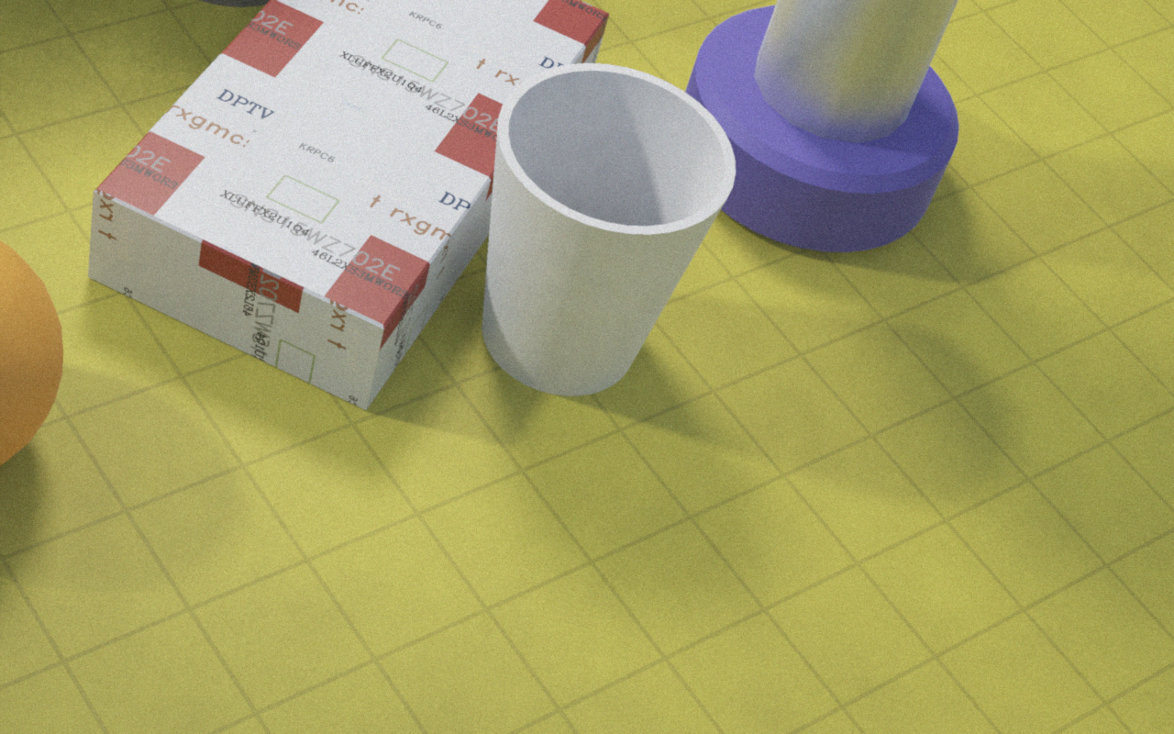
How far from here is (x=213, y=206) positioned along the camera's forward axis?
607mm

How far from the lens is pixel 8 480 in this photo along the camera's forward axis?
22.70 inches

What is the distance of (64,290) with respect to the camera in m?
0.62

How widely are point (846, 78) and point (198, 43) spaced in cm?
21.1

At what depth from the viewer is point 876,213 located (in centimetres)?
68.9

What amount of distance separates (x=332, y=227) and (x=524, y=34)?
11.2 centimetres

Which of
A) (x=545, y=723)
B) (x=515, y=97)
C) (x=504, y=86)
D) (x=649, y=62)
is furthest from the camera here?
(x=649, y=62)

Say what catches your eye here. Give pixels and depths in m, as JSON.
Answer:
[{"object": "box", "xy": [328, 177], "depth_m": 0.625}]

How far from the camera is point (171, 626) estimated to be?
558 millimetres

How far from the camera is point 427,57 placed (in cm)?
66.8

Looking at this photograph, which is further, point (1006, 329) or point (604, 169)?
point (1006, 329)

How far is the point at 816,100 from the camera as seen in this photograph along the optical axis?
0.68m

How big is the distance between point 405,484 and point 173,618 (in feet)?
0.26

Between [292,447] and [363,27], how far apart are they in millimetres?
145

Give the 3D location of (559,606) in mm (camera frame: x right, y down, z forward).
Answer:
(-8, 65, 588)

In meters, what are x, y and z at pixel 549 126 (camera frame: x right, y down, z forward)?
(-0.011, -0.069, 0.622)

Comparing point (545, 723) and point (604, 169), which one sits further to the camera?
point (604, 169)

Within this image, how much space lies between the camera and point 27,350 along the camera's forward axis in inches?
21.31
